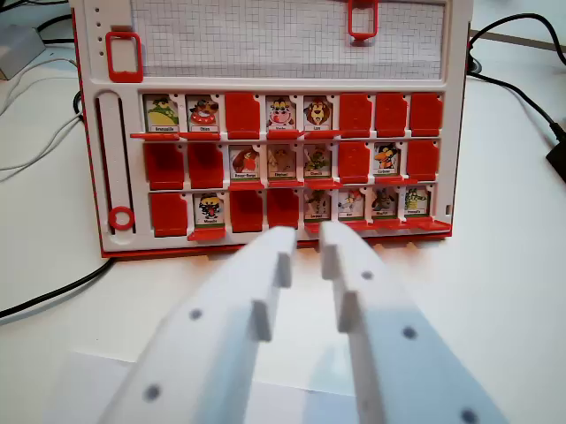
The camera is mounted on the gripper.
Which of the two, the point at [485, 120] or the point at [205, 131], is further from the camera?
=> point at [485, 120]
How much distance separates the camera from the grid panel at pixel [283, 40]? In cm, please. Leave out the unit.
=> 24.0
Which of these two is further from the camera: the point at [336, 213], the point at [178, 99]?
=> point at [336, 213]
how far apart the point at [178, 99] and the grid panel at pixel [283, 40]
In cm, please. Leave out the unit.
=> 9.4
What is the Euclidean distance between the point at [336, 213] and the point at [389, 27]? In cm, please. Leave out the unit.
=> 15.7
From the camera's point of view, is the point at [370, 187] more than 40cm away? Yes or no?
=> no
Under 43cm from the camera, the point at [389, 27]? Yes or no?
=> yes
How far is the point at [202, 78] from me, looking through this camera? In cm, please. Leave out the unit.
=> 23.8
